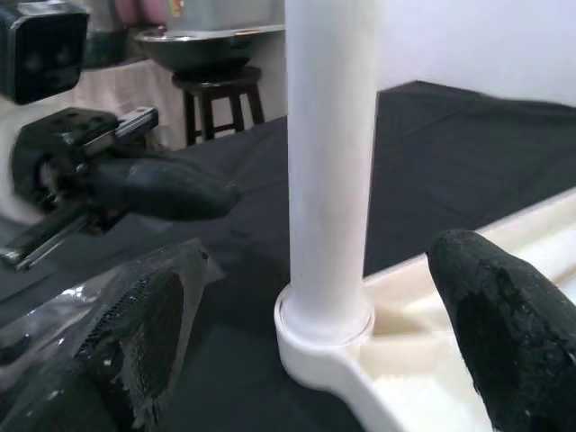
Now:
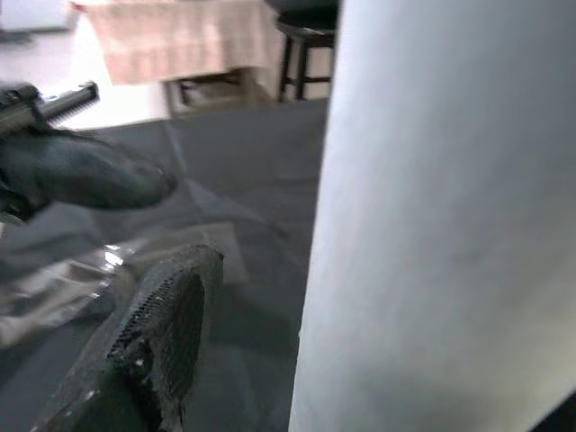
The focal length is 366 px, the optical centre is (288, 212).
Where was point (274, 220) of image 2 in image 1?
[233, 227]
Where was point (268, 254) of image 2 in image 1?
[237, 251]
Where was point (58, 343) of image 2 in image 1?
hidden
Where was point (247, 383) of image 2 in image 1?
[252, 340]
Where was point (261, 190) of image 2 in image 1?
hidden
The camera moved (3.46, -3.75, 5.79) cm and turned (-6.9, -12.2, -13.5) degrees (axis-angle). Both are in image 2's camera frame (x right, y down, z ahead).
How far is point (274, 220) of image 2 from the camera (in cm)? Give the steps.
In image 1: (233, 227)
Lens distortion: small
Without the rotation = (233, 227) rotated by (6.9, 12.2, 13.5) degrees = (314, 179)
Disparity in y = 179 − 220 = -41 px
Pixels from centre = 179 − 212 = -33 px
Depth = (focal length × move down − pixels from centre × move ahead) / disparity = (366 × (-3.75) − (-33) × 5.79) / (-41) = (-1372.5 − (-191.07)) / (-41) = -1181.43 / (-41) = 28.8 cm
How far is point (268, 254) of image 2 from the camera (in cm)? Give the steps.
In image 1: (237, 251)
Lens distortion: small
Without the rotation = (237, 251) rotated by (6.9, 12.2, 13.5) degrees = (312, 203)
Disparity in y = 203 − 254 = -51 px
Pixels from centre = 203 − 212 = -9 px
Depth = (focal length × move down − pixels from centre × move ahead) / disparity = (366 × (-3.75) − (-9) × 5.79) / (-51) = (-1372.5 − (-52.11)) / (-51) = -1320.39 / (-51) = 25.9 cm
